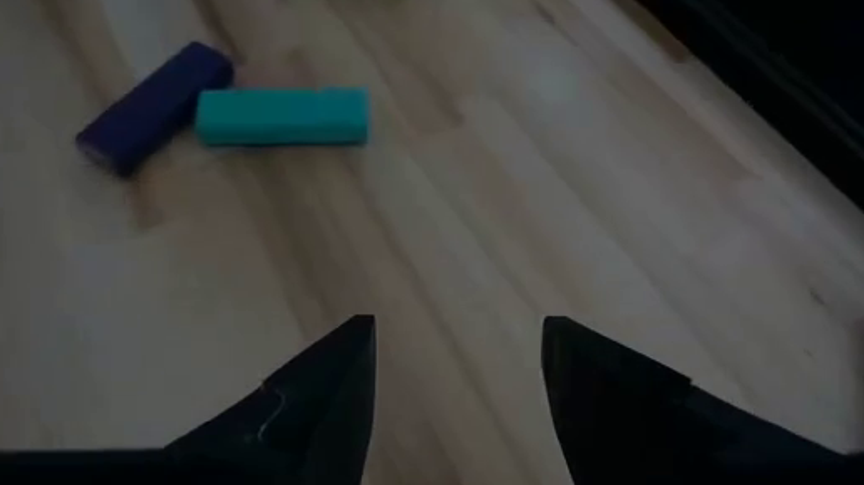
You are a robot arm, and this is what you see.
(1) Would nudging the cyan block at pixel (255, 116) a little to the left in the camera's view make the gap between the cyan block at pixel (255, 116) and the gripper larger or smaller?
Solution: larger
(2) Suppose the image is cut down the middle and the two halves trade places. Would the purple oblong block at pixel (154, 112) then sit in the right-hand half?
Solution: yes
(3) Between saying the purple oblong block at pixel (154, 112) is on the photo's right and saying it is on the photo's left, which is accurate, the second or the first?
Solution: the second
